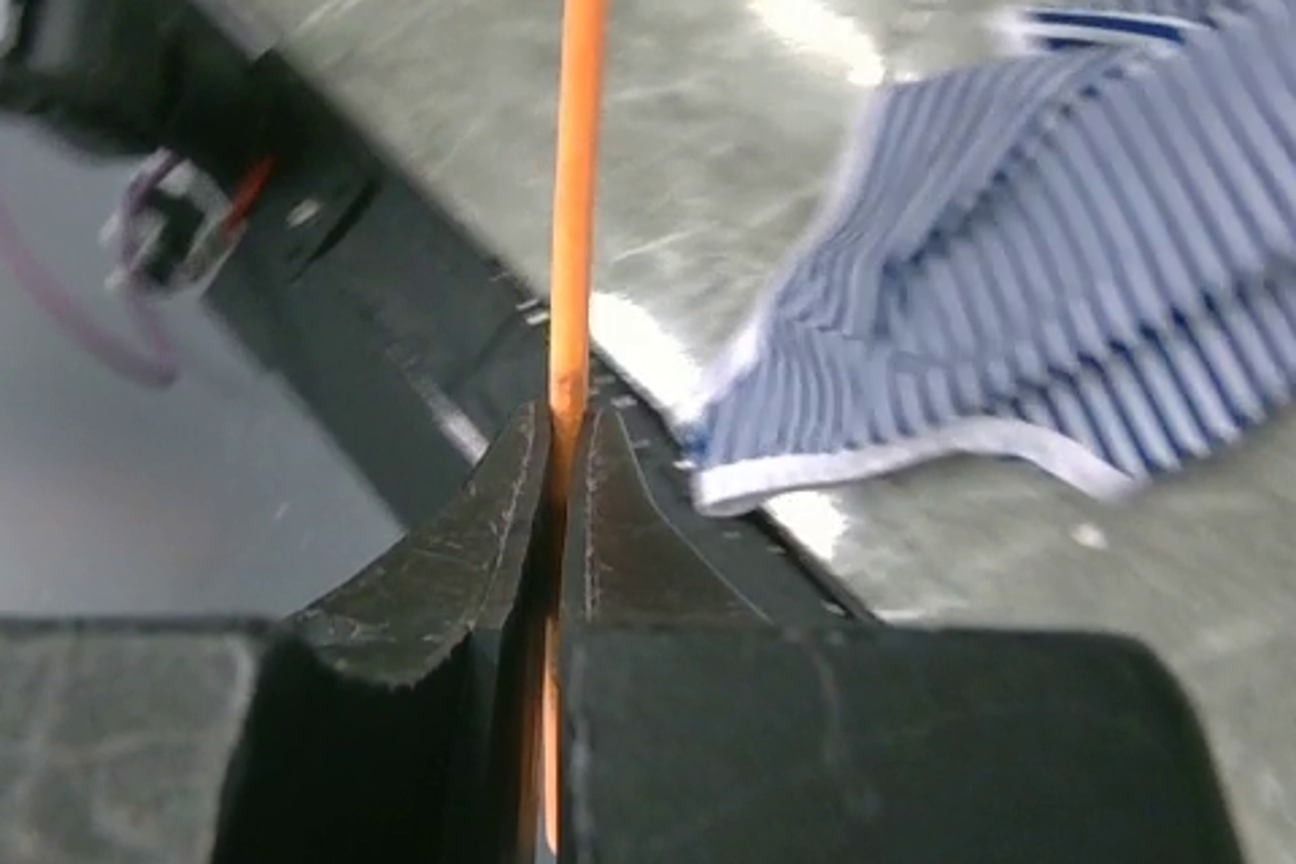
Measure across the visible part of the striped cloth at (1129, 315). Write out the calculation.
Real size ≈ 14.6 cm
Edges: (1009, 59), (1196, 458)
Size in the image = √((1196 − 1009)² + (458 − 59)²) = 441 px
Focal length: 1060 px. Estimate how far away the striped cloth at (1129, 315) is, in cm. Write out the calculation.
Depth = focal length × real size ÷ size in the image = 1060 × 14.6 ÷ 441 = 35.1 cm
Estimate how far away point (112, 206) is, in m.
0.609
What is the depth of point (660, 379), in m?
0.445
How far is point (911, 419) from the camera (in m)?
0.354
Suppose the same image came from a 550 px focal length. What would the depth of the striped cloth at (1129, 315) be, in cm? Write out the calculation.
Depth = focal length × real size ÷ size in the image = 550 × 14.6 ÷ 441 = 18.2 cm
